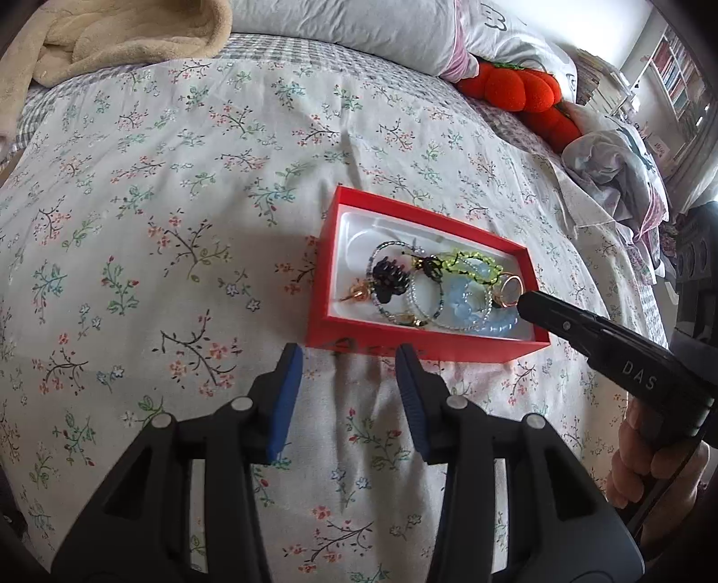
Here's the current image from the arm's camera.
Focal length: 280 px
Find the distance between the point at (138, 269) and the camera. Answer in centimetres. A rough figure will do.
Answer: roughly 16 cm
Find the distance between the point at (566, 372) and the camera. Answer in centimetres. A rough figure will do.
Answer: roughly 23 cm
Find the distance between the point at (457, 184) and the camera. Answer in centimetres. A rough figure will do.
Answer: roughly 34 cm
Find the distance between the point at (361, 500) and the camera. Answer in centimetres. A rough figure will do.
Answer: roughly 14 cm
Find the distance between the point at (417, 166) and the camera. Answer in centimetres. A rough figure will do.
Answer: roughly 33 cm
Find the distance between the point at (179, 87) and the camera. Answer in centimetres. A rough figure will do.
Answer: roughly 25 cm
